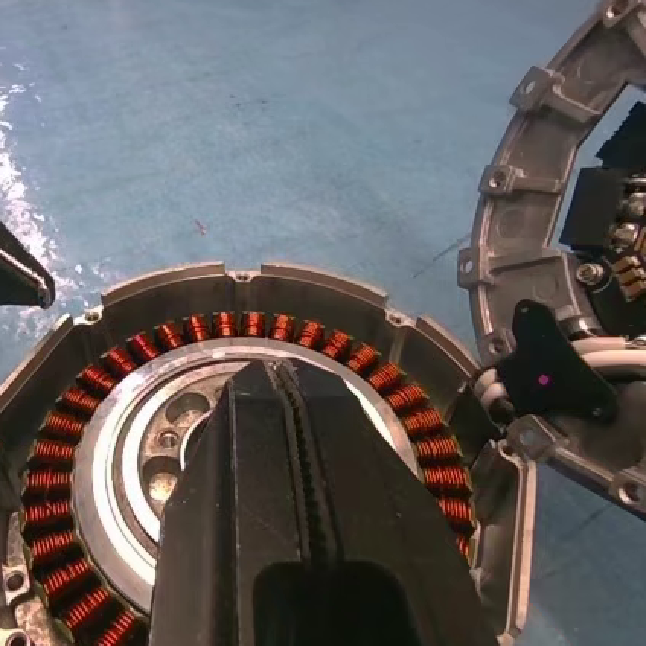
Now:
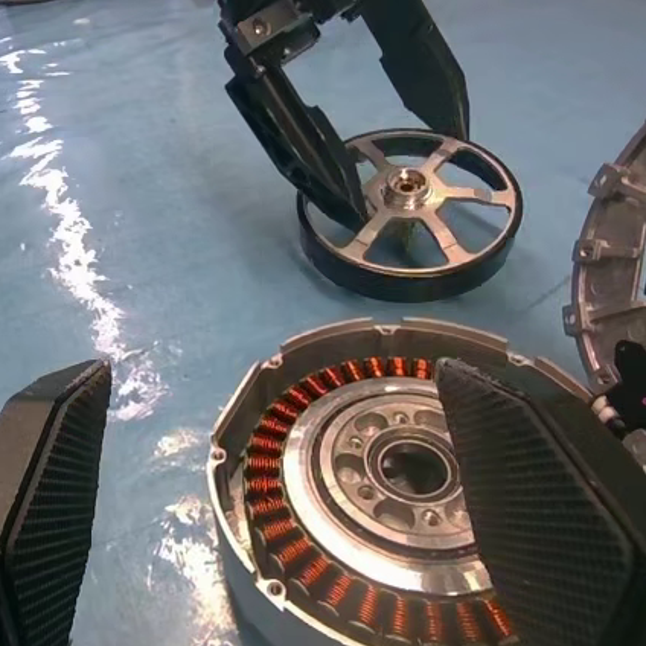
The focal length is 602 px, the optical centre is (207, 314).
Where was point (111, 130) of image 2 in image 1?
out of view
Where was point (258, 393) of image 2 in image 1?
[72, 355]
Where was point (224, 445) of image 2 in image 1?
[1, 429]
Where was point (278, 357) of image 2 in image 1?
[97, 310]
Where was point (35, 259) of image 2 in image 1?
out of view
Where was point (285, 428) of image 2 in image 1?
[93, 403]
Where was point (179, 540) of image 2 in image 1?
out of view
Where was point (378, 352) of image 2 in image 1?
[232, 306]
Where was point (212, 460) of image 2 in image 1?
out of view
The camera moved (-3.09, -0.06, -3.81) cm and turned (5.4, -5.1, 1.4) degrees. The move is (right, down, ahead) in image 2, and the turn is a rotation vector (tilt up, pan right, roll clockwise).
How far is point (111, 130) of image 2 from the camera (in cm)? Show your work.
Match in image 1: out of view, so can't triangulate
Estimated depth ≈ 39.7 cm
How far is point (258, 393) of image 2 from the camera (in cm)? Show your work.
Match in image 1: (72, 355)
Lens distortion: small
Corrected for the turn = (72, 355) rotated by (-5.4, 5.1, -1.4) degrees = (128, 414)
Disparity in x = 128 - 258 = -130 px
Pixels from centre = 128 - 207 = -79 px
Depth = (focal length * move right - pixels from centre * move ahead) / disparity = (602 * (-3.09) - (-79) * (-3.81)) / (-130) = (-1860.18 - 300.99) / (-130) = -2161.17 / (-130) = 16.6 cm
